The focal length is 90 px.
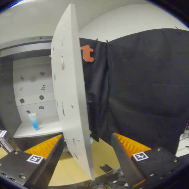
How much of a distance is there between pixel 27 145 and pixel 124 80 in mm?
1273

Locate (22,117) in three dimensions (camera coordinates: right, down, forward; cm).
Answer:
(-60.5, 21.8, 58.0)

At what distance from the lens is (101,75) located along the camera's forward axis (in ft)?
3.867

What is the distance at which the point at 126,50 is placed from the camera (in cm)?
96.7

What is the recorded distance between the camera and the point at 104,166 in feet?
1.476

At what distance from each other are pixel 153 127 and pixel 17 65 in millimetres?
1491

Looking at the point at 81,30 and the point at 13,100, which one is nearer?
the point at 13,100

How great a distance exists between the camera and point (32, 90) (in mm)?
629

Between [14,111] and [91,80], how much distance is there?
92.4 centimetres

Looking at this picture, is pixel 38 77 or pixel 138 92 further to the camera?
pixel 138 92

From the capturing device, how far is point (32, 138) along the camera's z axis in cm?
59.9

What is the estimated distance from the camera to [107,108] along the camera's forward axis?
1.340 m

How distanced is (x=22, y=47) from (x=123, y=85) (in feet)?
3.571

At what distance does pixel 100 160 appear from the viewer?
0.519m

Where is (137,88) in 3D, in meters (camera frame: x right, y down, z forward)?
(0.480, -0.084, 0.942)

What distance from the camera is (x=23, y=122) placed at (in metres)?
0.577

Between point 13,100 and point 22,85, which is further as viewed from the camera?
point 22,85
